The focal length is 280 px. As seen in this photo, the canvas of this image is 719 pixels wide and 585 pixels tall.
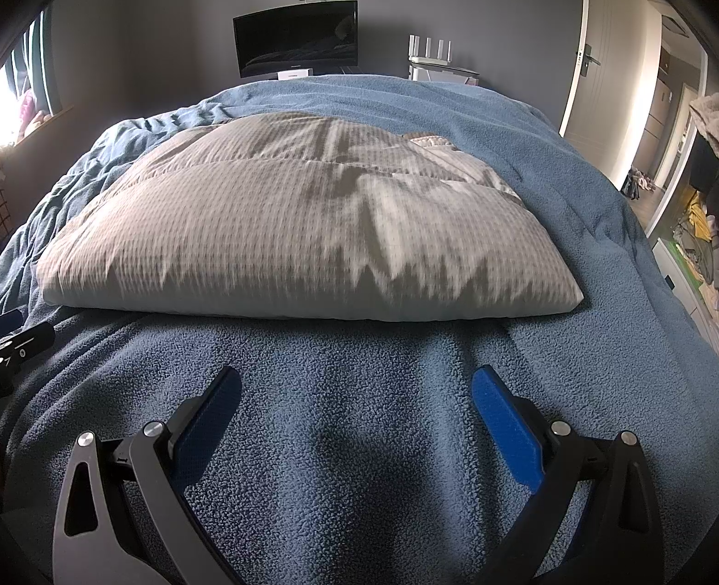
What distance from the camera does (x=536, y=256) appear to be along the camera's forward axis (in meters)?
0.171

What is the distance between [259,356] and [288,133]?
0.702 ft

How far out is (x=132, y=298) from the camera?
16.4cm

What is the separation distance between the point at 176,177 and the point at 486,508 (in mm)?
306

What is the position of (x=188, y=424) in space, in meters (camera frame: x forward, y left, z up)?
(0.069, 0.053, -0.041)

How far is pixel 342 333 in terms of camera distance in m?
0.176

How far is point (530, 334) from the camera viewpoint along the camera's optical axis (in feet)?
0.555

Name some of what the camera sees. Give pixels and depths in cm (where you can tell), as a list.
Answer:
- door (585, 60)
- blanket (360, 428): 13.2 cm

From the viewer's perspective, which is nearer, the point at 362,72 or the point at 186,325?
the point at 186,325

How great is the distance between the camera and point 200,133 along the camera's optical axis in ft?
0.883

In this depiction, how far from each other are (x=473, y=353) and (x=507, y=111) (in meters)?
0.686

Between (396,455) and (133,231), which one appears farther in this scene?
(133,231)

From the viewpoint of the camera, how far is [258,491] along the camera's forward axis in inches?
4.08

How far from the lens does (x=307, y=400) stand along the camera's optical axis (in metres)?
0.142

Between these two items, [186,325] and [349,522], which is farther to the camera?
[186,325]

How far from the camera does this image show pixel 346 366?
0.159 m

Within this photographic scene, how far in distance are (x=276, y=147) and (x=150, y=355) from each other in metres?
0.201

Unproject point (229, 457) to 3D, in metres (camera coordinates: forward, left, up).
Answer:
(0.115, 0.066, -0.083)
